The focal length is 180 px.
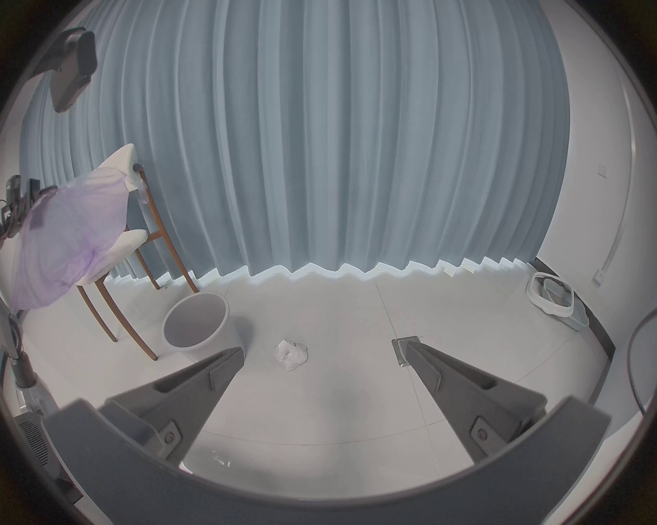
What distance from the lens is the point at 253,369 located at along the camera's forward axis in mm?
530

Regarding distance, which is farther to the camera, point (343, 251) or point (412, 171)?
point (343, 251)

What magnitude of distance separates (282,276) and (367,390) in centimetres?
68.7

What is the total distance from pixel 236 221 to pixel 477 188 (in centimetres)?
113.5

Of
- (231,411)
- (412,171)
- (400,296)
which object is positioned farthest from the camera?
(400,296)

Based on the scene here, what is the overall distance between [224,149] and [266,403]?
2.937ft

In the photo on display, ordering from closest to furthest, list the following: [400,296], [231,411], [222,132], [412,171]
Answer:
1. [231,411]
2. [222,132]
3. [412,171]
4. [400,296]

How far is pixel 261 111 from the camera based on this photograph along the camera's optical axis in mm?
540

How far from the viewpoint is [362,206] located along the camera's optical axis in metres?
0.759

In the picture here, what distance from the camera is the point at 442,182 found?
66.8 centimetres

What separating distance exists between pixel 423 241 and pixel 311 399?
855 millimetres

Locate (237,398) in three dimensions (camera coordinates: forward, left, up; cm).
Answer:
(44.1, 29.0, -43.2)

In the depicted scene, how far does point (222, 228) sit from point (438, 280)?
3.874 feet

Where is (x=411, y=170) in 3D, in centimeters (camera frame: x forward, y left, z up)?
(65.7, -35.0, 39.2)

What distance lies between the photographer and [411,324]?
2.233 feet

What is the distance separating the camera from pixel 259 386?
0.485 m

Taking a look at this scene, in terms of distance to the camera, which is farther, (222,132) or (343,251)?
(343,251)

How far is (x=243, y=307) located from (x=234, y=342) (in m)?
0.288

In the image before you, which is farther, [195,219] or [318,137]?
[195,219]

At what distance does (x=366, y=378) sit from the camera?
1.686 feet

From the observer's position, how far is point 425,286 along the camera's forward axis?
86.1cm

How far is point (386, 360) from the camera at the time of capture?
56.2 cm

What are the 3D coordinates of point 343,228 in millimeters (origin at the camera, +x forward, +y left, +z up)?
(817, -71, 164)
